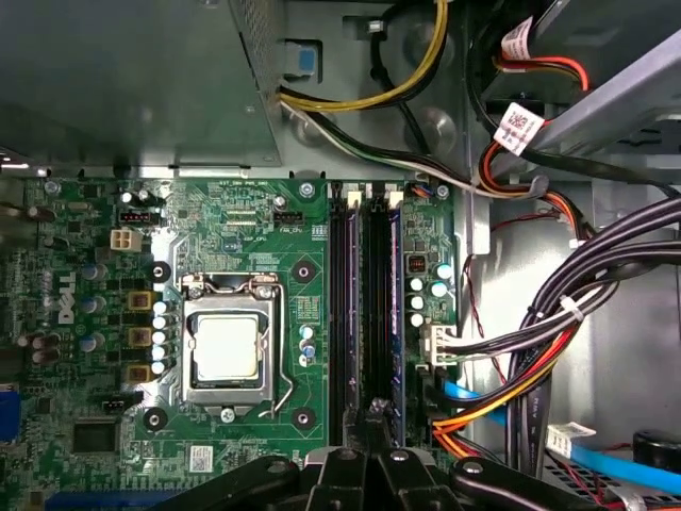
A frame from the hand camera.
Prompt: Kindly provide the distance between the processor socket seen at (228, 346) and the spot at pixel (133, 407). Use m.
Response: 0.06 m

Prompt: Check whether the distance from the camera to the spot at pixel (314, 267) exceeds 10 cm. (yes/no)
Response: yes

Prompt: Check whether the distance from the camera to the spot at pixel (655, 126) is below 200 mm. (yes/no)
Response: no

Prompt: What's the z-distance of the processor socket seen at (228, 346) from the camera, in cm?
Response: 21 cm

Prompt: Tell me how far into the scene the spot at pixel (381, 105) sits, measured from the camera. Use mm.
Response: 199 mm

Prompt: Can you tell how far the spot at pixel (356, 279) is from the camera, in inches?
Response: 8 in

